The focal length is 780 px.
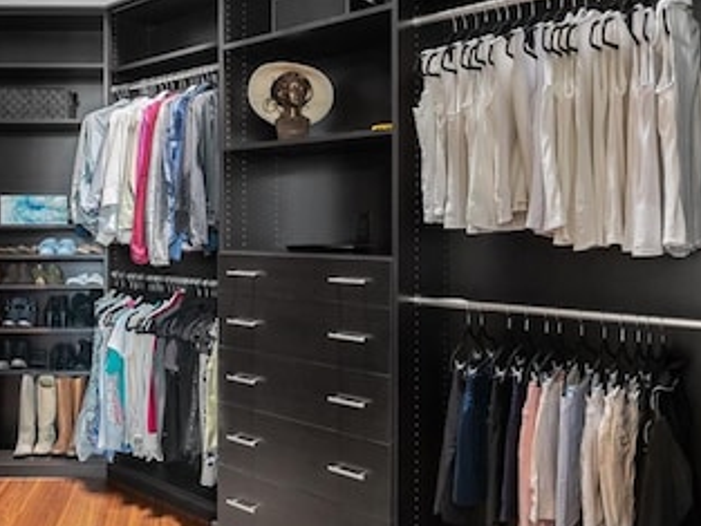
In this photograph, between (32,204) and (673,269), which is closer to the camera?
(673,269)

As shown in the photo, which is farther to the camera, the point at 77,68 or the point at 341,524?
the point at 77,68

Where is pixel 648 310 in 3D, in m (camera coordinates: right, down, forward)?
(0.84, 0.13, 2.45)

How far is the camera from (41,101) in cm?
377

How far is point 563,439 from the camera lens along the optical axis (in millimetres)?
2273

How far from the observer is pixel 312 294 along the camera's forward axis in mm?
2713

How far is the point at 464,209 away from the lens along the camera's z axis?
8.00 feet

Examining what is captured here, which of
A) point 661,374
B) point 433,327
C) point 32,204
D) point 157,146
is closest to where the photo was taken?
point 661,374

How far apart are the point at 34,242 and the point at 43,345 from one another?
1.78 ft

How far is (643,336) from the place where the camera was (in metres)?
2.47

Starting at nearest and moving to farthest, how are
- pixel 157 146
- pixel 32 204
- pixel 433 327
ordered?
pixel 433 327 → pixel 157 146 → pixel 32 204

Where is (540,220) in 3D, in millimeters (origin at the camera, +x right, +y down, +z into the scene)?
(513, -120, 2298)

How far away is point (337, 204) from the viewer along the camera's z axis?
10.2 feet

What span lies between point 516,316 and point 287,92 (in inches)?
45.5

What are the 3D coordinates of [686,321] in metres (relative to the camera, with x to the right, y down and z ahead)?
(0.88, 0.15, 2.29)

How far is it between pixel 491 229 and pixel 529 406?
51cm

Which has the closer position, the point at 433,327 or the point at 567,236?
the point at 567,236

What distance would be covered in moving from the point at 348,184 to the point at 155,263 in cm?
89

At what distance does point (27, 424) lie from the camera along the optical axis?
146 inches

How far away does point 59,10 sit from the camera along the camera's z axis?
11.7 feet

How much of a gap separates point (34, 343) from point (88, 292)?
0.43m

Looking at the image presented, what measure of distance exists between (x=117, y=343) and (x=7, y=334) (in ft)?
2.96

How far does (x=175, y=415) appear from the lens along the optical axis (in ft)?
10.8
